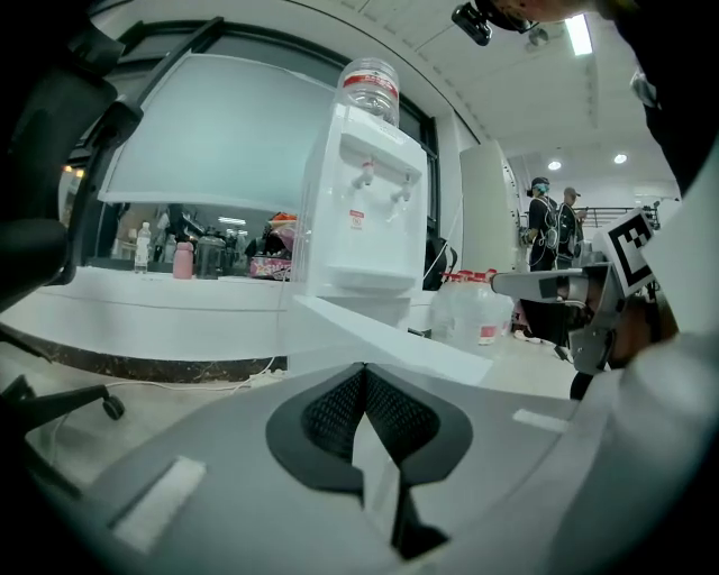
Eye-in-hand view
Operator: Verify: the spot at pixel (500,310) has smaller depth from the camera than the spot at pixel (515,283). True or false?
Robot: false
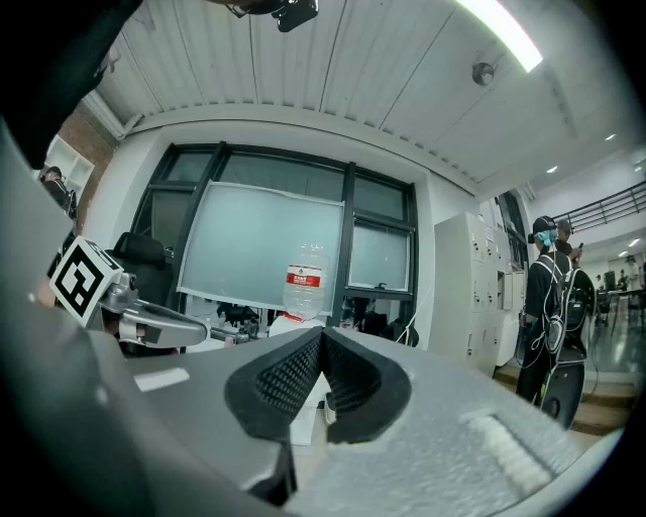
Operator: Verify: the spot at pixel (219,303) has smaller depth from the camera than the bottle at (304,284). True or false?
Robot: false
